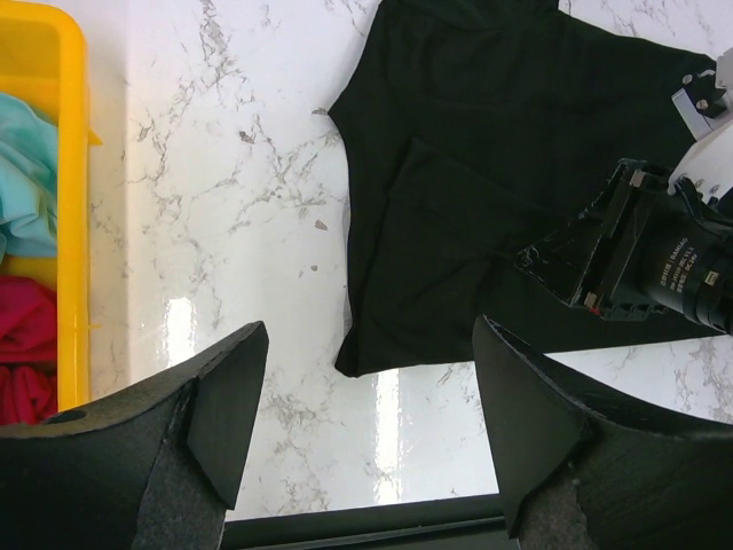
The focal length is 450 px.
Question: Determine the additional camera distance of the spot at (138, 170) over the spot at (594, 409).
Answer: 24.1 cm

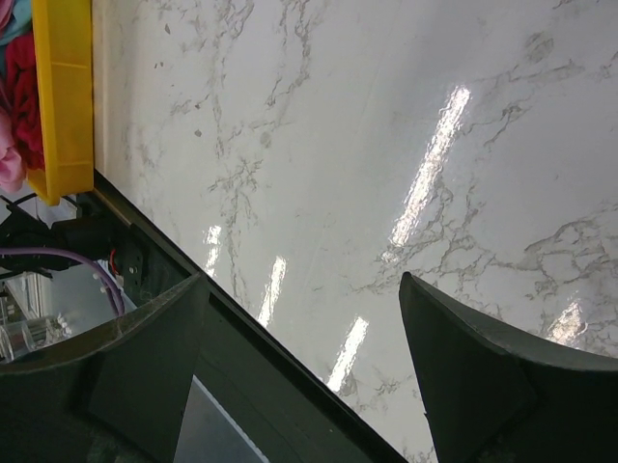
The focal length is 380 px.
Question: Determine the additional camera distance of the spot at (148, 93) over the spot at (331, 345).
Answer: 9.5 cm

